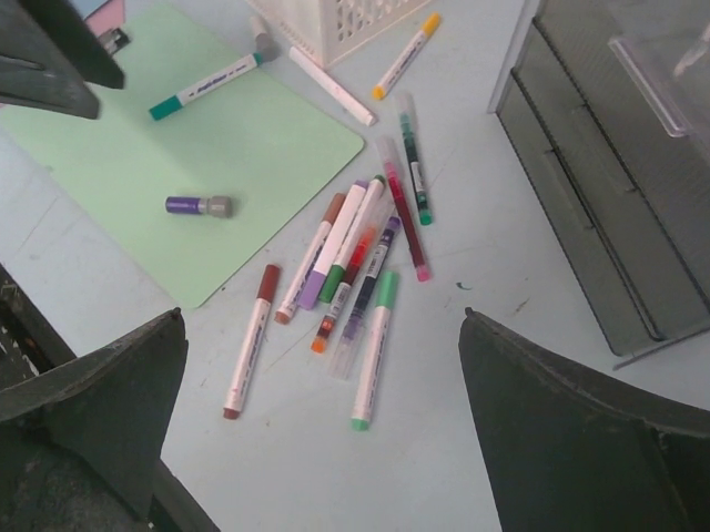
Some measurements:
distance pixel <296, 421> to pixel <252, 153> (centimetres) = 24.1
dist pixel <385, 151> to pixel <544, 296> (centimetres) = 18.2
pixel <6, 338> distance from pixel <383, 435> (centimetres) = 31.1
